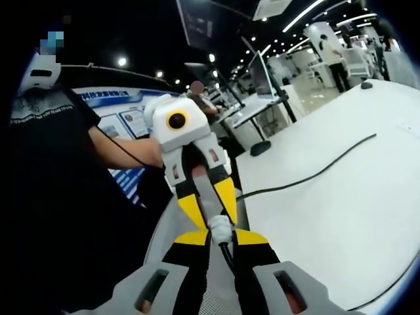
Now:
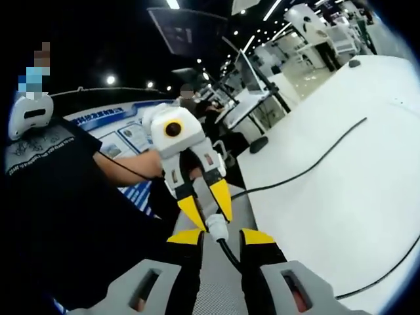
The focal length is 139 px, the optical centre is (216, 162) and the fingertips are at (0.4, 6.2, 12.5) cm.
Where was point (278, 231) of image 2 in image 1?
[273, 237]
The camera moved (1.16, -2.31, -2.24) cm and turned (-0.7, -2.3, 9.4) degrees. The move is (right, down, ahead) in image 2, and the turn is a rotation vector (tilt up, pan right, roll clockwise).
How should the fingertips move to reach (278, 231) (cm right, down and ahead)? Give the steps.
In image 1: (273, 237)
Lens distortion: large, but it mostly cancels out here
Without the rotation = (273, 237) rotated by (0.7, 2.3, -9.4) degrees = (291, 225)
Parallax in x = 291 - 278 = 13 px
Pixels from centre = 291 - 216 = 75 px
Depth = (focal length * move right - pixels from centre * move ahead) / parallax = (139 * 1.16 - 75 * (-2.24)) / 13 = (161.24 - (-168)) / 13 = 329.24 / 13 = 25.3 cm
Right of the camera ~ 13.5 cm
Down from the camera ~ 14.8 cm
From the fingertips = (right, down, depth) - fingertips = (13.5, 14.8, 25.3) - (0.4, 6.2, 12.5) = (13.1, 8.6, 12.8) cm
Is that point where the fingertips would close? no
